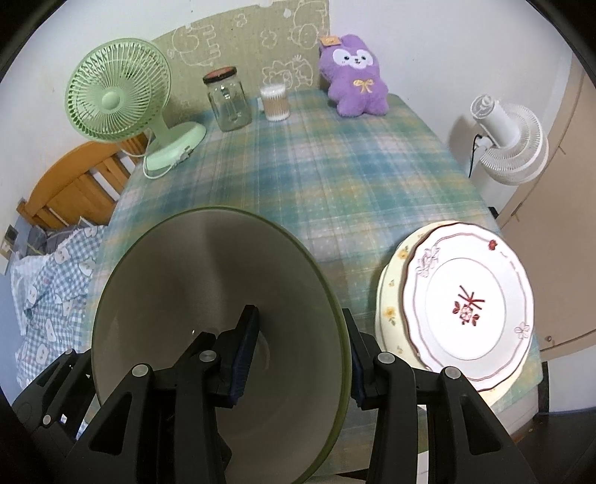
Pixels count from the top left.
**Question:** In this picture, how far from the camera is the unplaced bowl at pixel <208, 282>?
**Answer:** Maybe 11.6 cm.

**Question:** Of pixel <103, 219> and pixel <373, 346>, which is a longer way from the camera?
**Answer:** Pixel <103, 219> is more distant.

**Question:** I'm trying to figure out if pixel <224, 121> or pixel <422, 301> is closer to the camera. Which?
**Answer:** The nearer one is pixel <422, 301>.

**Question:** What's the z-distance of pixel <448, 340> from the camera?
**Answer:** It's 17.8 cm away.

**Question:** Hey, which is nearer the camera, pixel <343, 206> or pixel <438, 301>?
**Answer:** Pixel <438, 301> is nearer.

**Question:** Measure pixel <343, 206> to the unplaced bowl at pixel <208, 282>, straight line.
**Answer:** About 23.0 cm apart.

